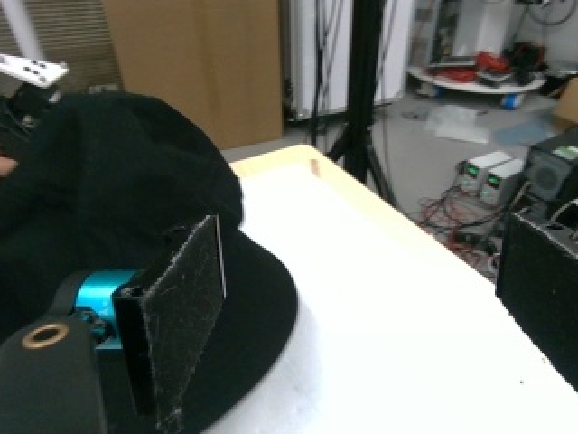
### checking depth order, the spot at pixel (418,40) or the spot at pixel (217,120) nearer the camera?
the spot at pixel (217,120)

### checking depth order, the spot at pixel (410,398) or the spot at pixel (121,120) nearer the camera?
the spot at pixel (121,120)

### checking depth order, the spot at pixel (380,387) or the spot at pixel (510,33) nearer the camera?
the spot at pixel (380,387)

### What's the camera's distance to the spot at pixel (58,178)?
0.234 m

